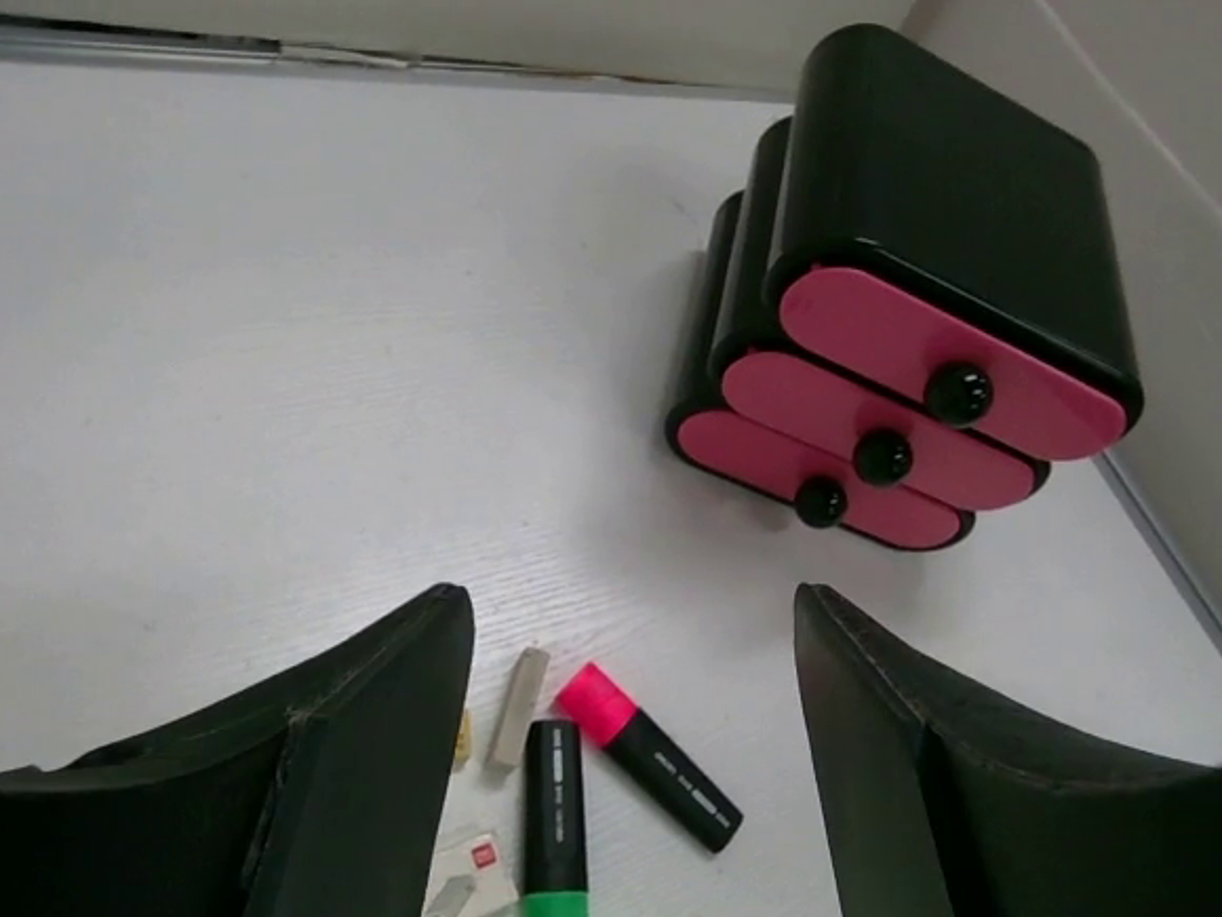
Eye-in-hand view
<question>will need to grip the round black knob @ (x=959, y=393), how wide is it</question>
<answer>2.8 cm</answer>
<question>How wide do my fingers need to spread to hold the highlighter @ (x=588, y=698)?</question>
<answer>2.4 cm</answer>
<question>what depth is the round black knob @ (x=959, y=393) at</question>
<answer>36.4 cm</answer>
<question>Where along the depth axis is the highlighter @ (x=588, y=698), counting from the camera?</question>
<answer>38.1 cm</answer>
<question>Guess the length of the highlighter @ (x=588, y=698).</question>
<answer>10.3 cm</answer>
